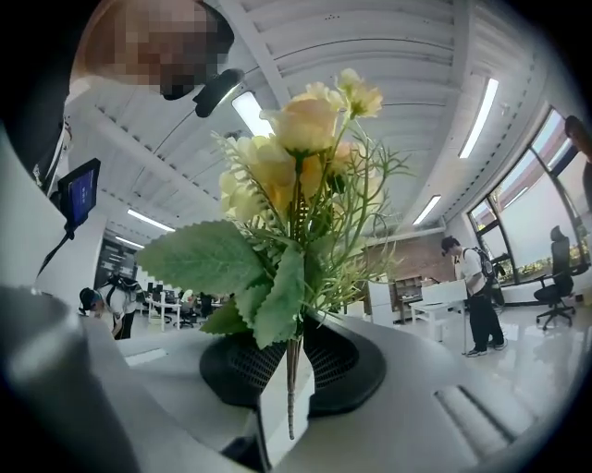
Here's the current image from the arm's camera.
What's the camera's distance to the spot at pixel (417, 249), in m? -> 3.47 m
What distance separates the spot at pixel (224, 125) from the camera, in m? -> 1.18 m
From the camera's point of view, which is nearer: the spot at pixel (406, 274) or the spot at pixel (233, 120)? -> The spot at pixel (233, 120)
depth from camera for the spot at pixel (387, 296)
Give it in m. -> 3.06 m
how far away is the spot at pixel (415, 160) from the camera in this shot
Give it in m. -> 1.61 m
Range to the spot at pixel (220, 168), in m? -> 1.75 m
